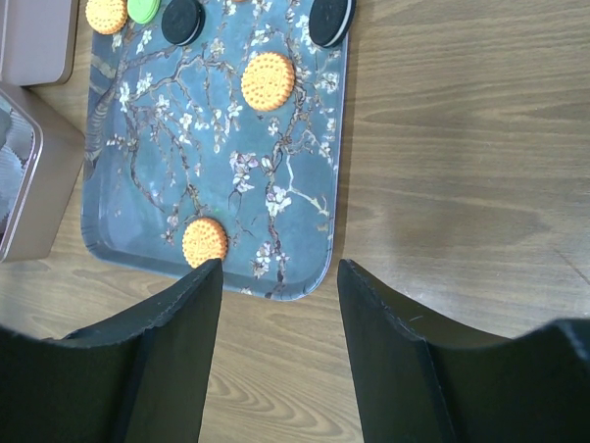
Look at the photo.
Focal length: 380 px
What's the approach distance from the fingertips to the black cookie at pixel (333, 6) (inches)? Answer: About 8.2 inches, forward only.
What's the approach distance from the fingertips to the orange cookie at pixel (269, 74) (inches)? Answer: About 8.0 inches, forward only.
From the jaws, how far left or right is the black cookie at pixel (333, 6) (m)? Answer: I'd say 0.040 metres right.
